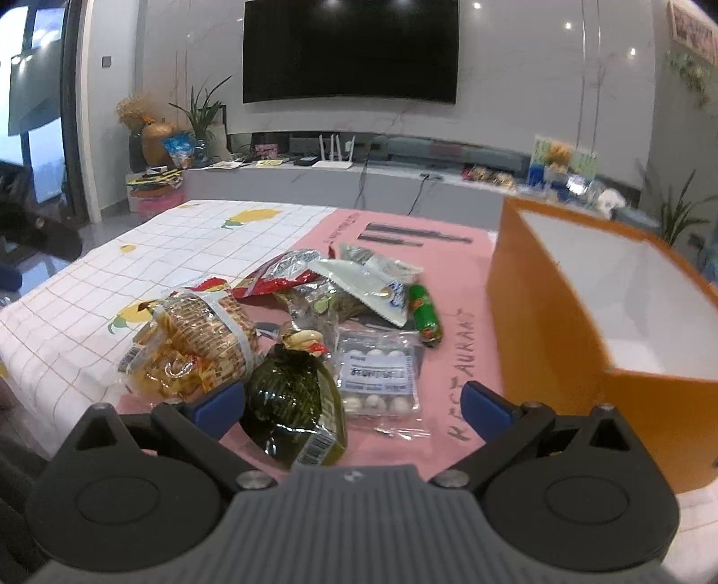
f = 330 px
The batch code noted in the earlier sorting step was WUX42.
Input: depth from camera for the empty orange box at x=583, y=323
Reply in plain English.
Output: I'd estimate 0.138 metres.
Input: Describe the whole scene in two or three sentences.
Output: A pile of assorted packets lies on a table covered with pink and white patterned cloth, next to an open orange box with a white interior. Behind the table are a cluttered counter, some plants and a television on a shiny grey wall. Black gripper jaws with blue pads reach in from the bottom of the view.
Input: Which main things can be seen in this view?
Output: Packets, open box, table, television, plants, gripper
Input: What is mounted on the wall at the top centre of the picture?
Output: It is a large black television.
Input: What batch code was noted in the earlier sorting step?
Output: WUX42
